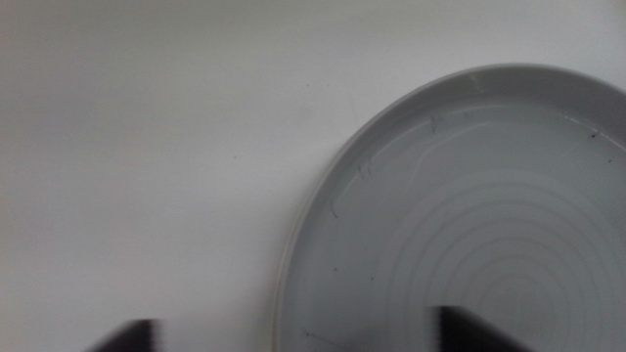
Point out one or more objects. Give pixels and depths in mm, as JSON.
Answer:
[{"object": "white bowl", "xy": [277, 284], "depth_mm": 159}]

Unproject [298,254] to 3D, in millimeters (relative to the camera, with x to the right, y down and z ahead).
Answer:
(-5, 28, 156)

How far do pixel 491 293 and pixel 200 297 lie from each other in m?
0.105

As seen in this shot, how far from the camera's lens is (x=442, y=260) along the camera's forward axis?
159mm

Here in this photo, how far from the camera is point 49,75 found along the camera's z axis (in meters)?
0.152

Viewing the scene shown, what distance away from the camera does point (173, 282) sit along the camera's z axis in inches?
6.08

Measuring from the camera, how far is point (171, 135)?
0.156 meters

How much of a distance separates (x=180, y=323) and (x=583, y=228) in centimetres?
15.2

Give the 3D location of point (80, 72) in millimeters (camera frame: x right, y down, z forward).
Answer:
(-79, -36, 153)

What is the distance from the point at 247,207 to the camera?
160mm

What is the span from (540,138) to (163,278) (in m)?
0.146

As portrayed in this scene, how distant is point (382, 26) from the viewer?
0.167m

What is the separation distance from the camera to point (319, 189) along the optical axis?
160mm

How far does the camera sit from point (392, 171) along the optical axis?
0.522 feet

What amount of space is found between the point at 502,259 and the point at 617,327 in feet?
0.177
